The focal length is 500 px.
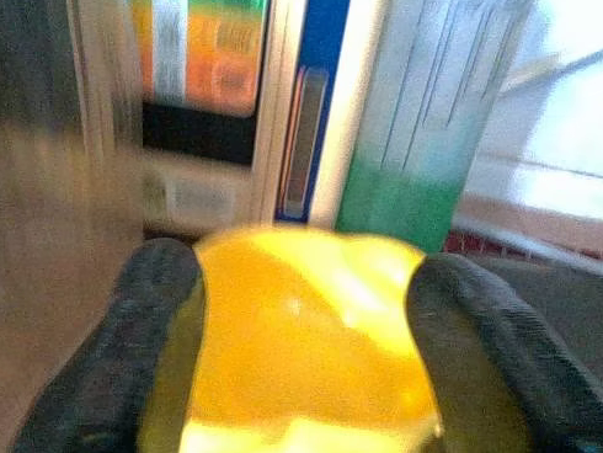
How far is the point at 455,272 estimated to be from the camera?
0.090 metres

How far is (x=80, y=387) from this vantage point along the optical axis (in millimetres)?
59

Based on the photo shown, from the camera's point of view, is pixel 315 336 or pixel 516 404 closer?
pixel 516 404

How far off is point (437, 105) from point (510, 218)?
0.789 ft

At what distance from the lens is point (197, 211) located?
26.9 cm

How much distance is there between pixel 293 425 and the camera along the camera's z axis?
5.31 inches

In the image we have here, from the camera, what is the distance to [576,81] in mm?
405

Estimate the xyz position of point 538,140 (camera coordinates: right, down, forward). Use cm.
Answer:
(19.7, -7.1, 43.0)

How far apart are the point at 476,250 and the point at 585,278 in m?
0.084

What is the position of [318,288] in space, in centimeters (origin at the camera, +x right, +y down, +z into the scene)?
(0.7, 2.9, 22.8)

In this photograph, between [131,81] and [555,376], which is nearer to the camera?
[555,376]

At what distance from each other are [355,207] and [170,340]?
201 mm

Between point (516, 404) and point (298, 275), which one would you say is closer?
point (516, 404)

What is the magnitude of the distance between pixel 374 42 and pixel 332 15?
2.2cm

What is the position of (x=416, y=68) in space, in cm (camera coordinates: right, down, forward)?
(5.0, -6.8, 22.3)

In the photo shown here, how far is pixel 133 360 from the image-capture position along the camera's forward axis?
62 mm

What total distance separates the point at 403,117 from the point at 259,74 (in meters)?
0.069

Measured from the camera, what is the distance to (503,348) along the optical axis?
0.070m

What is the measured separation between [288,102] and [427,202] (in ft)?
0.276

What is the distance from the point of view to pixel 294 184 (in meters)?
0.259

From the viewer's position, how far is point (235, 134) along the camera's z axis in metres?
0.247

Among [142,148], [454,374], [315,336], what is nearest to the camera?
[454,374]

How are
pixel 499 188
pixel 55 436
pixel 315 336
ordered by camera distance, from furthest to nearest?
pixel 499 188, pixel 315 336, pixel 55 436
